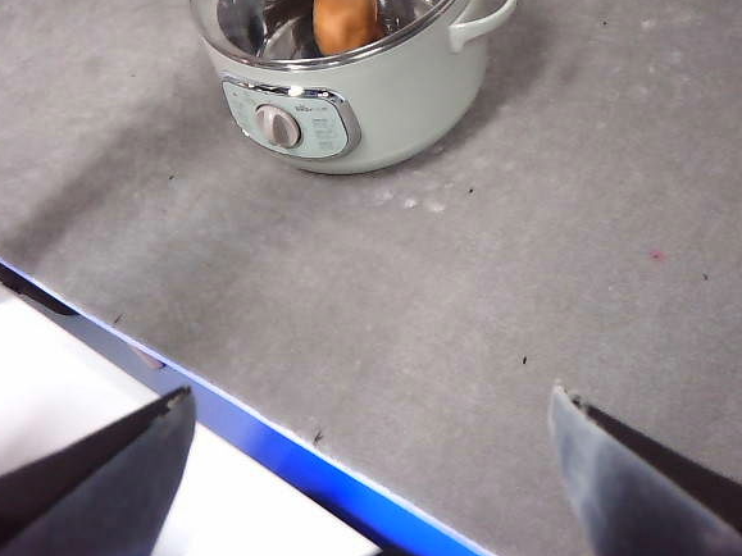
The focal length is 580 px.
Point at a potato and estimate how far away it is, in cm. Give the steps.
Position in the image: (345, 16)
Edges: (313, 20), (378, 20)
Apparent size = 378 - 313 = 65 px
True size ≈ 5.7 cm
Depth = focal length · true size / apparent size = 580 · 5.7 / 65 = 50.9 cm
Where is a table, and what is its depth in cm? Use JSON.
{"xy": [578, 241], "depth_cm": 46.1}
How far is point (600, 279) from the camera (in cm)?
44.2
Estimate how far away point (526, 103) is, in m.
0.542
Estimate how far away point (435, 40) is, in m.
0.435
